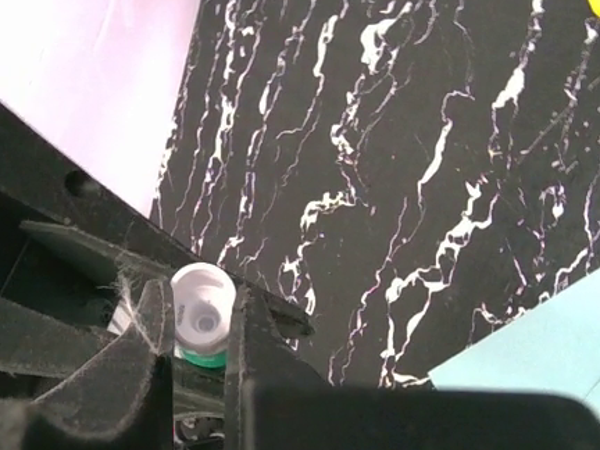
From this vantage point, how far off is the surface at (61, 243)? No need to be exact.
17 cm.

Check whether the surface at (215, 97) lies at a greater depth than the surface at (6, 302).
Yes.

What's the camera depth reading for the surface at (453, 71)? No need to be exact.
43 cm.

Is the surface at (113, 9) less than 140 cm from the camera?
Yes.

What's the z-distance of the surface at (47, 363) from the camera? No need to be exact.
15 cm.

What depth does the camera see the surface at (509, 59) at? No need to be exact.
40 cm.

